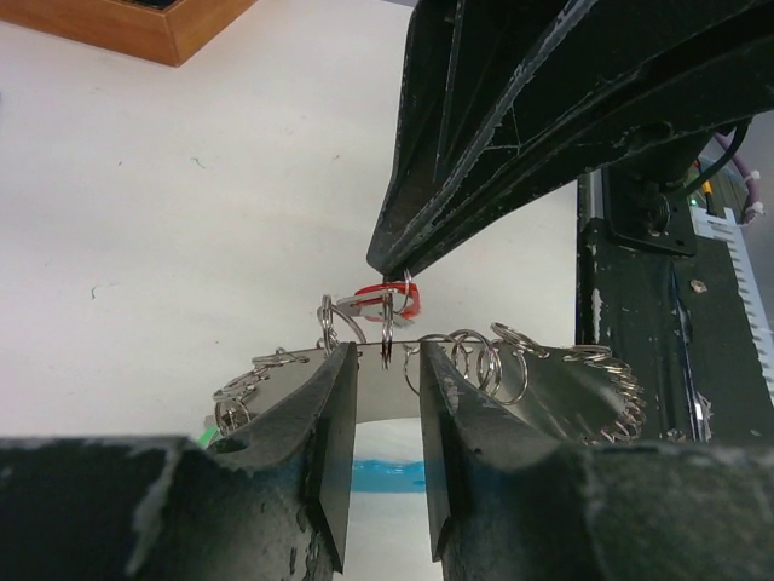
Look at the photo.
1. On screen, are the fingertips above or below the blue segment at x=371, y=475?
above
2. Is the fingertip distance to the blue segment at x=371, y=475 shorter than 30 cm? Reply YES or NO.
YES
